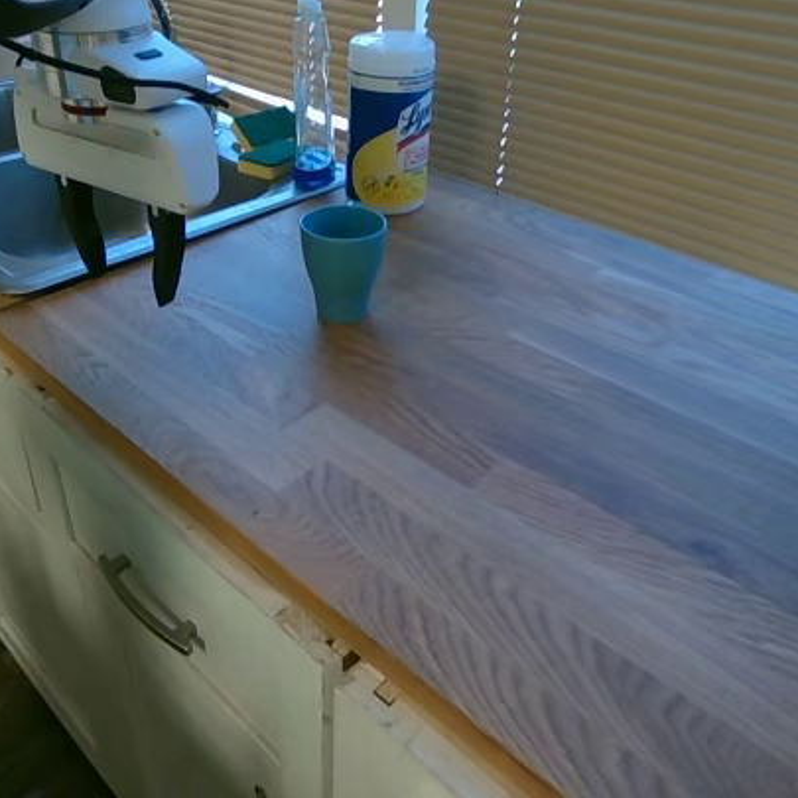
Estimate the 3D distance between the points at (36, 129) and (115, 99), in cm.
13.0
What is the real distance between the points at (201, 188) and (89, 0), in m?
0.142
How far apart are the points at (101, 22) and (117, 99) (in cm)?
5.1
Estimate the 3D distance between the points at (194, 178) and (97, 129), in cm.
9.6
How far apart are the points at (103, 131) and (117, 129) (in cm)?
1.7
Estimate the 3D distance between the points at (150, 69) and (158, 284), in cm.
17.8
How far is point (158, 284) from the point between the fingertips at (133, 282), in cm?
5.1
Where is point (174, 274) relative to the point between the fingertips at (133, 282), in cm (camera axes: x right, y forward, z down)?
4.3, -3.4, -0.5
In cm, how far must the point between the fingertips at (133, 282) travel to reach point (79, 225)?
6.6
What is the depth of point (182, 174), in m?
0.553
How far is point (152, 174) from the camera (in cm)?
57.5
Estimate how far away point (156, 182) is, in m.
0.576
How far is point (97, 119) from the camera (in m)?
0.585
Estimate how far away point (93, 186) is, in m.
0.664
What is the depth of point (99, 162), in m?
0.605
